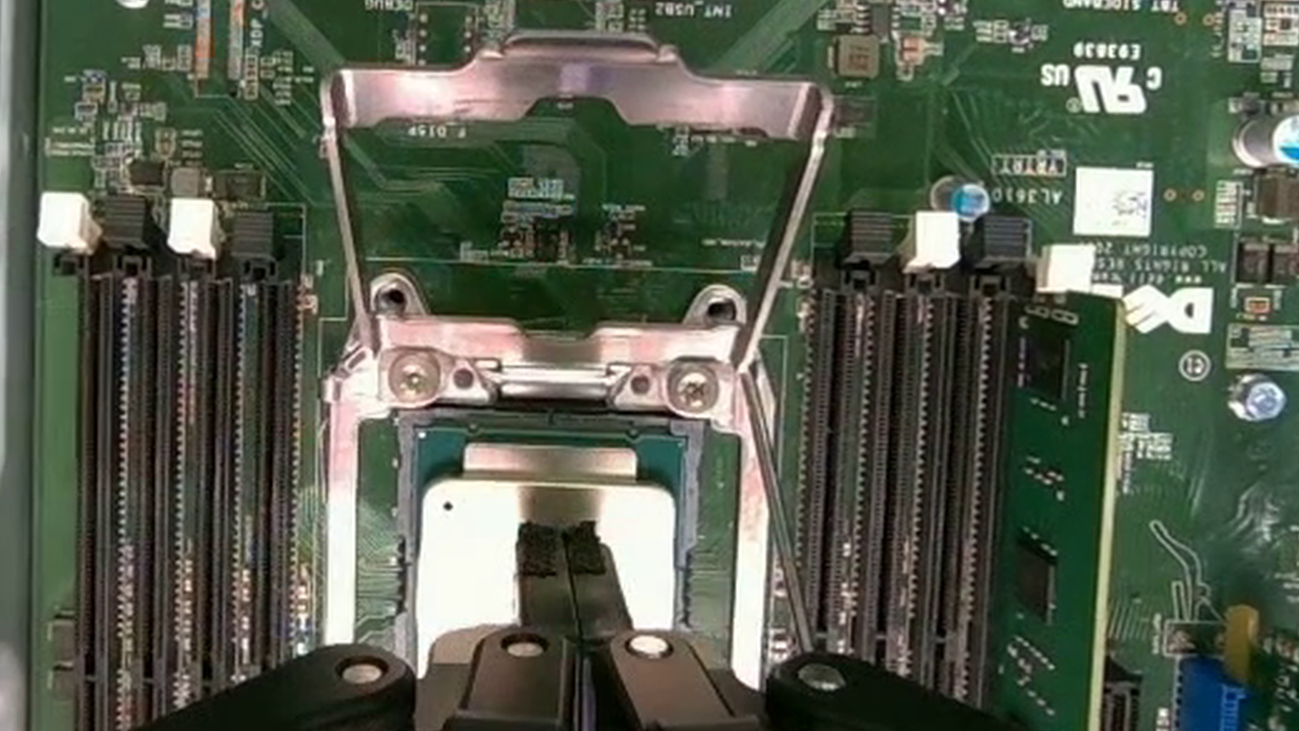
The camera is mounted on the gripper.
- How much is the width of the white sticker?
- Around 1.3cm
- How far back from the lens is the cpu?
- Around 16.2cm
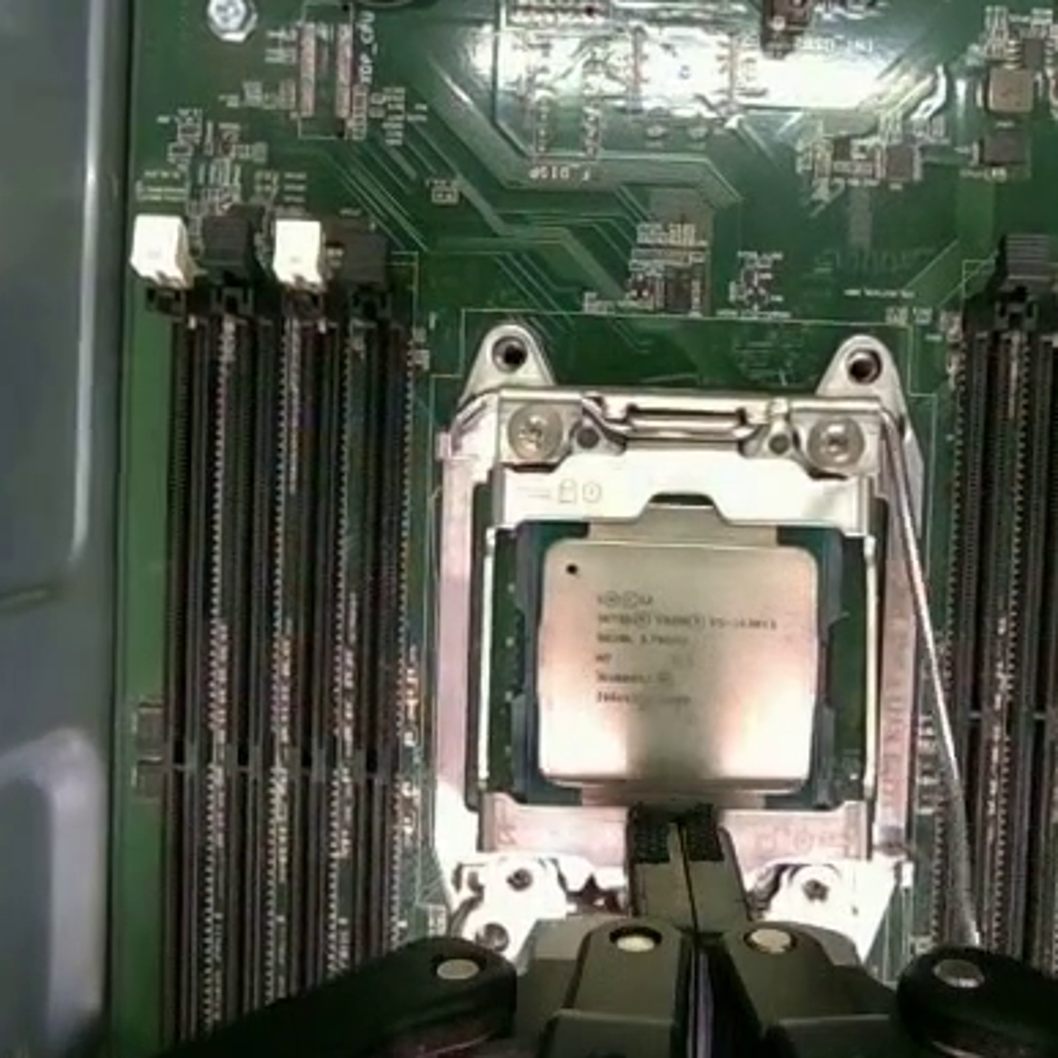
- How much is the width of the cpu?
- Around 4.4cm
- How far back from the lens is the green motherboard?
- Around 17.2cm
